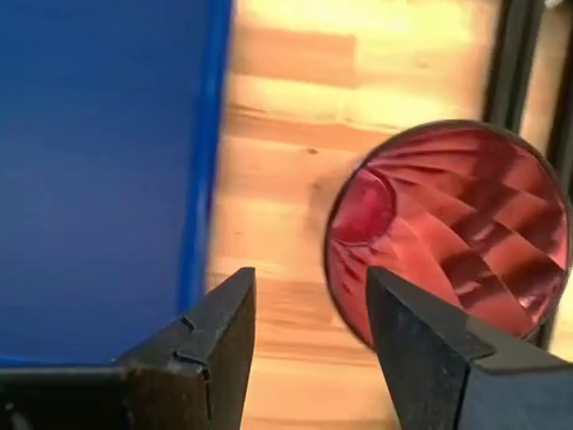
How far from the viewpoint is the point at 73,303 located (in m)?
0.287

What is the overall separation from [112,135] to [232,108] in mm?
87

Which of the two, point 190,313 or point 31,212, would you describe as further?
point 31,212

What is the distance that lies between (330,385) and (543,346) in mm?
164

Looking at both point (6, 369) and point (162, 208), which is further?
point (162, 208)

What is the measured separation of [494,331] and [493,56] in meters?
0.275

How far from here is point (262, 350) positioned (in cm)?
30.1

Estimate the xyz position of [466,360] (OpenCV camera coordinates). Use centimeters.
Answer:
(2.8, 2.3, 6.1)

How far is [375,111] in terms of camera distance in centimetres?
28.3

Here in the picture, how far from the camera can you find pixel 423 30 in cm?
27.7

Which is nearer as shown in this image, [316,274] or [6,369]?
[6,369]

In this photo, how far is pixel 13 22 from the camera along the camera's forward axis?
0.259 m

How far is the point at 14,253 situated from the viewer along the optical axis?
0.280m

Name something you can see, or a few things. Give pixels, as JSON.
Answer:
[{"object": "translucent dark-red plastic cup", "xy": [449, 227]}]

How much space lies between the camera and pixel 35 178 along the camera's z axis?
0.274m

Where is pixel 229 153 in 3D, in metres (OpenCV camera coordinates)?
(-0.041, -0.044, 0.280)

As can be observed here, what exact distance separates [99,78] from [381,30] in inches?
7.91

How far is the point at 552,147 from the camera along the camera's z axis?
0.928ft
